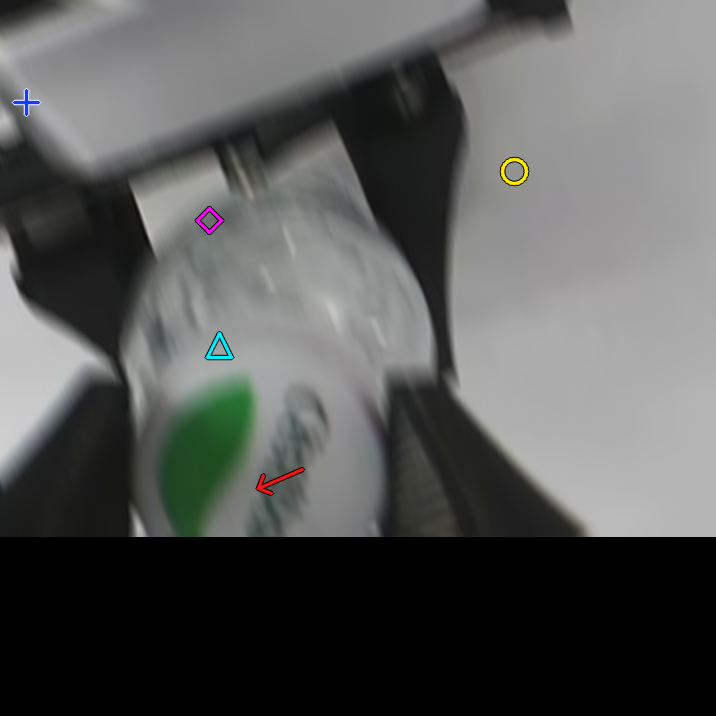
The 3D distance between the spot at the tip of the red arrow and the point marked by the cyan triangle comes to 1.6 cm.
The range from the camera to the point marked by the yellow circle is 27.9 cm.
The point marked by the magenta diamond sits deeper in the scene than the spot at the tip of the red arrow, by 6.3 cm.
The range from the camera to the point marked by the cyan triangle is 10.7 cm.
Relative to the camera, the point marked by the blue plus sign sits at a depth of 11.6 cm.
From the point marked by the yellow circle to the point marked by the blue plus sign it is 18.4 cm.
